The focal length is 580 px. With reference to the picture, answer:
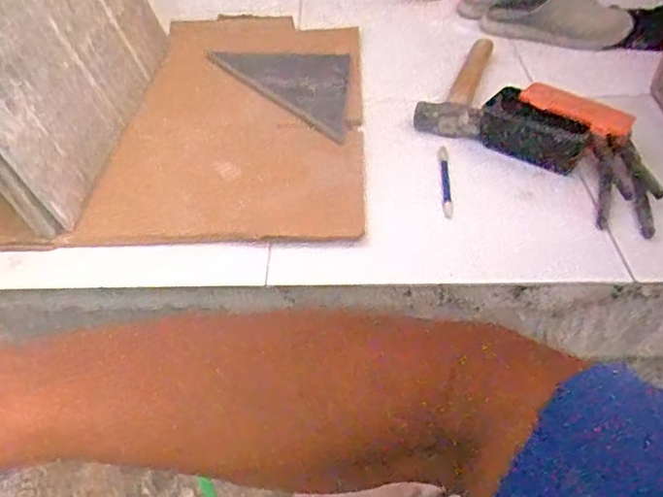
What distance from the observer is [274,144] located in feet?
2.687

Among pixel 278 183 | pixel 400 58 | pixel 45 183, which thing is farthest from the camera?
pixel 400 58

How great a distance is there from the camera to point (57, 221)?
68.4cm

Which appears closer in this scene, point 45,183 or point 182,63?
point 45,183

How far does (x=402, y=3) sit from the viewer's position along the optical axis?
1.200 metres

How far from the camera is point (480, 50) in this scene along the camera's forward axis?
0.955 meters

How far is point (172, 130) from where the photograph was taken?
85.7 centimetres

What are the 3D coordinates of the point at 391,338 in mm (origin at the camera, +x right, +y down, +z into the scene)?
(77, 114, 740)

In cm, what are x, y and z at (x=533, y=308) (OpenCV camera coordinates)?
(24.6, 7.3, 70.7)

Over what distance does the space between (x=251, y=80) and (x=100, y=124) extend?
259 mm

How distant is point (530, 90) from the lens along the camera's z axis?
2.543ft

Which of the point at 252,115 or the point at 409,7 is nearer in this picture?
the point at 252,115

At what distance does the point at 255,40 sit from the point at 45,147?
0.468 meters

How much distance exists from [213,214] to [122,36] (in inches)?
14.87

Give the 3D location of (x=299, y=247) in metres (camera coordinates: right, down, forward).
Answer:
(-0.039, -0.002, 0.700)

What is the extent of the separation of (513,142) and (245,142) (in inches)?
15.02

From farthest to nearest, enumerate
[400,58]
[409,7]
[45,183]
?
[409,7]
[400,58]
[45,183]

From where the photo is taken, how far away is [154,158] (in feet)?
2.620

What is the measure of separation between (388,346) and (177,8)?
998 mm

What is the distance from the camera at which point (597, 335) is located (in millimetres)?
764

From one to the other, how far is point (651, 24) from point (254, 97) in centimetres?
64.3

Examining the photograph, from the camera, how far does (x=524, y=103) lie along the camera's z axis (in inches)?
31.15

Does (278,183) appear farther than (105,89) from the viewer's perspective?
No
